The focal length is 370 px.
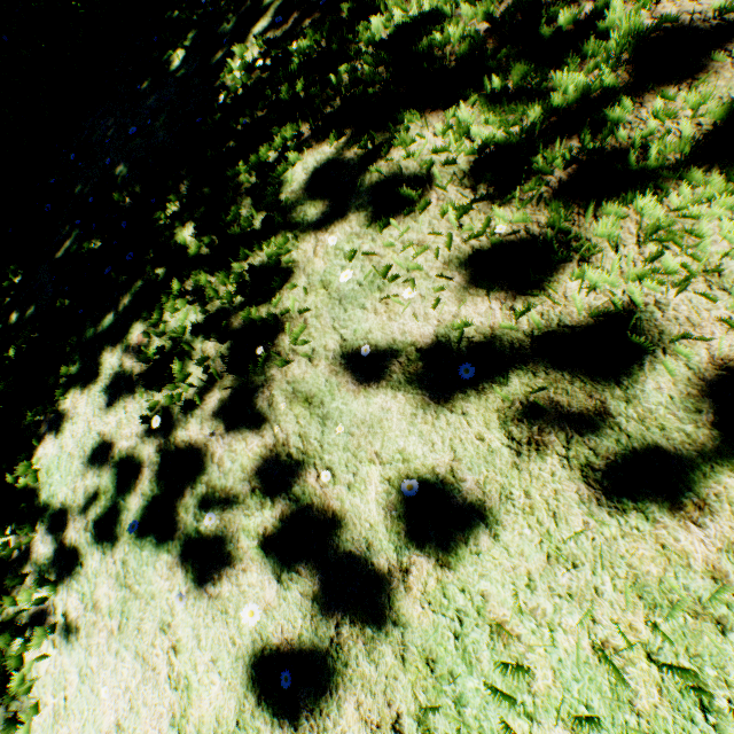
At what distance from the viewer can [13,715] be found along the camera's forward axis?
2.37 metres

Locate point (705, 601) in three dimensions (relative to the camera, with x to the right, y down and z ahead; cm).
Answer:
(114, 79, 124)

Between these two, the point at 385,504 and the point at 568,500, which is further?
the point at 385,504

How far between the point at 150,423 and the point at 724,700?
3.13 m

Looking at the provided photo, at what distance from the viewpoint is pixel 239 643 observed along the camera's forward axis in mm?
1841

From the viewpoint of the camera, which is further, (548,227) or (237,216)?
(237,216)

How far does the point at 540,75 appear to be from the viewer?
6.73 ft

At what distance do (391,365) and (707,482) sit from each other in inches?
52.4

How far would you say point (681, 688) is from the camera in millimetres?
1202

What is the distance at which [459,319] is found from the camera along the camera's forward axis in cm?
177

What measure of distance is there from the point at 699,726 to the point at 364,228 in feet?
8.26

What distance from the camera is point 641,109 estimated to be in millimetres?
1796

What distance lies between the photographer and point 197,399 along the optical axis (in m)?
2.43

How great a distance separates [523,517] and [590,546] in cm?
24

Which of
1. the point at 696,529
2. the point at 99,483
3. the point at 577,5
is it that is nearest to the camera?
the point at 696,529

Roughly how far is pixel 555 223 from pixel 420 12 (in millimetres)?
2045

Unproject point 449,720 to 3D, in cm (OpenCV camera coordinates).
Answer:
(32, 137, 142)

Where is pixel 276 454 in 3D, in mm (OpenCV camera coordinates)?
(-512, 499, 2088)

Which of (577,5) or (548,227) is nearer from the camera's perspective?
(548,227)

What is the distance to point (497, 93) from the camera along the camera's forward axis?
2061 mm

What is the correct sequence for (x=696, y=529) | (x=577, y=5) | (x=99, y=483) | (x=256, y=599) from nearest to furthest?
(x=696, y=529), (x=256, y=599), (x=577, y=5), (x=99, y=483)

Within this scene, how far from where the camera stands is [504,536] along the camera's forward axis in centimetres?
152

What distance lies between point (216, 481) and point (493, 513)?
1.58 meters
